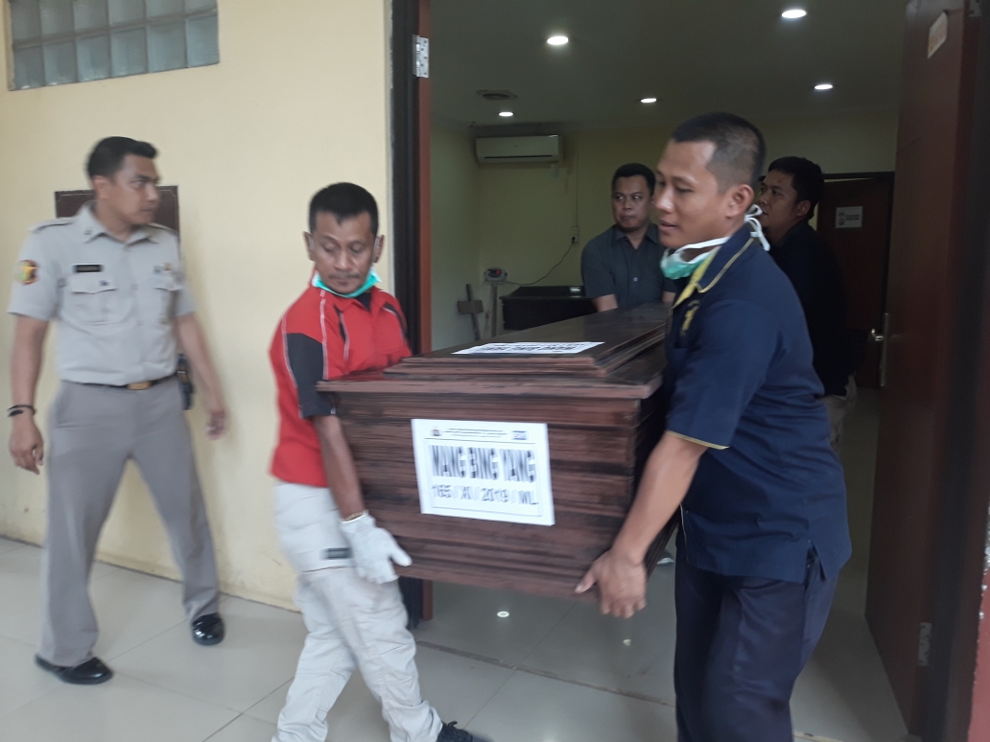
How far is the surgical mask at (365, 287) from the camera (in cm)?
167.0
